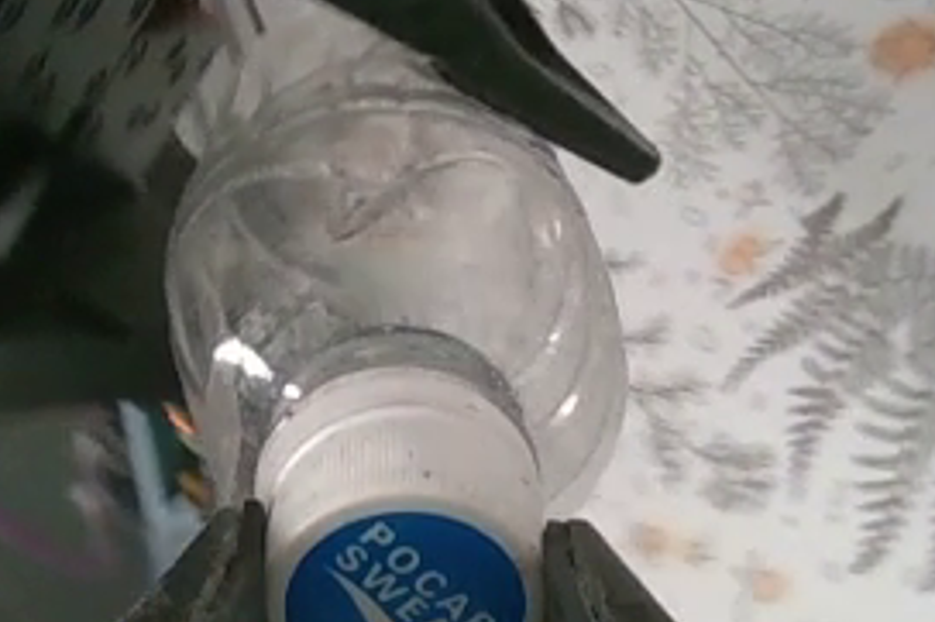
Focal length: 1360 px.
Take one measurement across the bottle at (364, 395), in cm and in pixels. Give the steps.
Actual size ~ 6.3 cm
Edges: (203, 455), (613, 305)
Size in pixels = sqrt((613 - 203)**2 + (455 - 305)**2) = 437 px
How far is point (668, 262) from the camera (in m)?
0.45
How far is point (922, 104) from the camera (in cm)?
41.2
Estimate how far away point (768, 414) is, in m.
0.41
